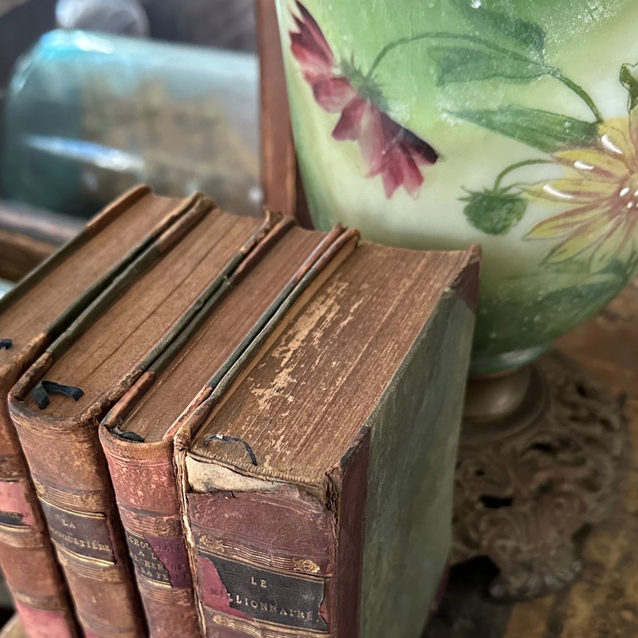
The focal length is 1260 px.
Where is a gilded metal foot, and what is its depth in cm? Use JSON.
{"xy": [538, 479], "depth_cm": 54.8}
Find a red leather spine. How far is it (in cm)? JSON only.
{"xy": [165, 587], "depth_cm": 40.6}
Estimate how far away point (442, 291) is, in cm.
41.5
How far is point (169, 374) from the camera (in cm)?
39.6
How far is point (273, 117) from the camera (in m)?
0.635
